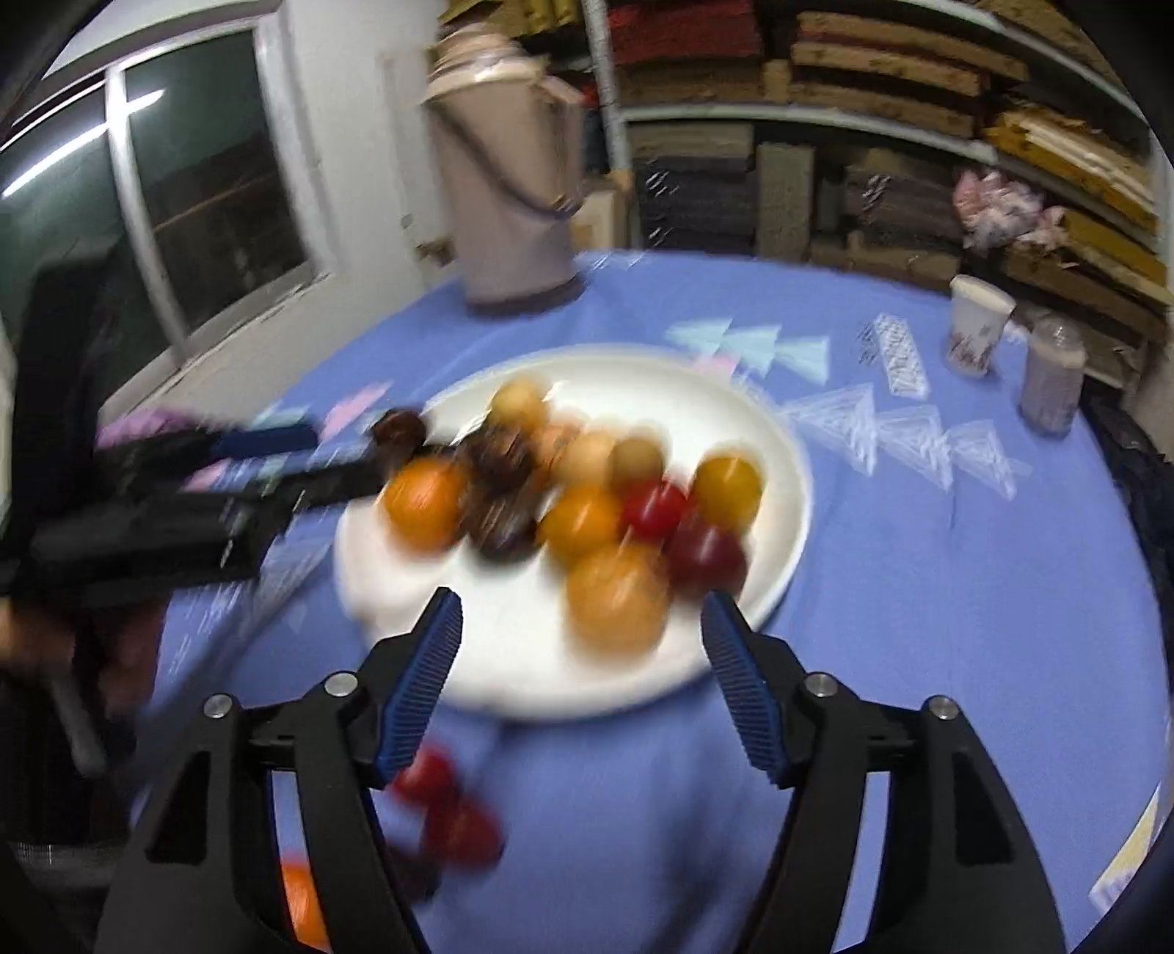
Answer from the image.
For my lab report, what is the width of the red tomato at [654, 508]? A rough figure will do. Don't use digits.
one inch
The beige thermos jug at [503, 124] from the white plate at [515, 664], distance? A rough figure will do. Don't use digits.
twenty inches
